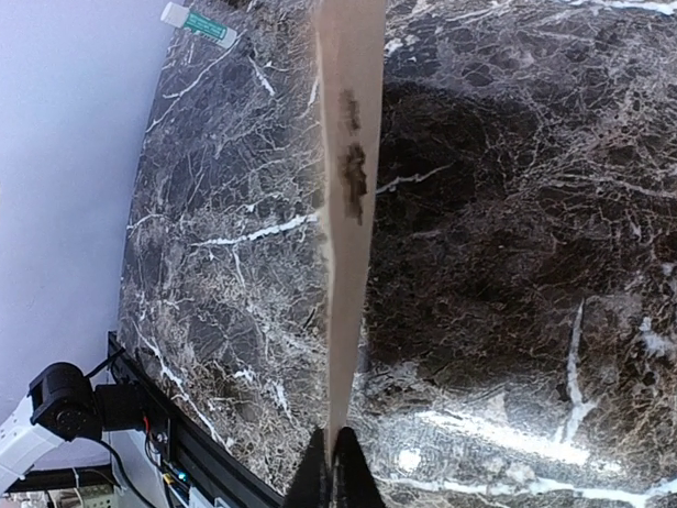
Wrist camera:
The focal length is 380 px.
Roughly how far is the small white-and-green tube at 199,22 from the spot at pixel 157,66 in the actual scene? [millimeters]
329 millimeters.
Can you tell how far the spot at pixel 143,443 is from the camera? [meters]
0.432 meters.
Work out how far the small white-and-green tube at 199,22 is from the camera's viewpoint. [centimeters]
33.6 centimeters.
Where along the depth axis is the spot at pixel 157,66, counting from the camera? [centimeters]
58.8 centimeters.
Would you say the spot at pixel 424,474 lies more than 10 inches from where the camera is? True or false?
False.
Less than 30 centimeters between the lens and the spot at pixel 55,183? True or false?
False.
